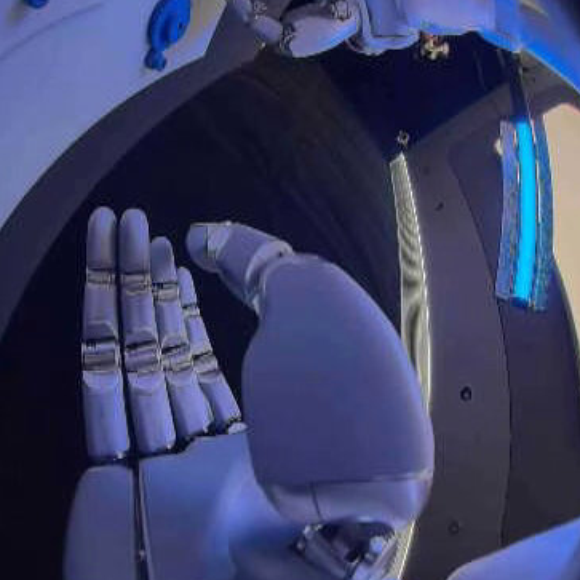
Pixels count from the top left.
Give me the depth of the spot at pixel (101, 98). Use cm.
12
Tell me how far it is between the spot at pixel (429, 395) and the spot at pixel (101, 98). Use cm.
207
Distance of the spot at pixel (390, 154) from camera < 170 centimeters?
no
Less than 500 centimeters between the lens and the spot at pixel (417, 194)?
yes
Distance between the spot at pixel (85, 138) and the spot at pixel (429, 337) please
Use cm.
219
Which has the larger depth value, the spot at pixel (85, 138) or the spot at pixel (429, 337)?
spot at pixel (429, 337)
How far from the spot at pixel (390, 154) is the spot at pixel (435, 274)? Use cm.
193
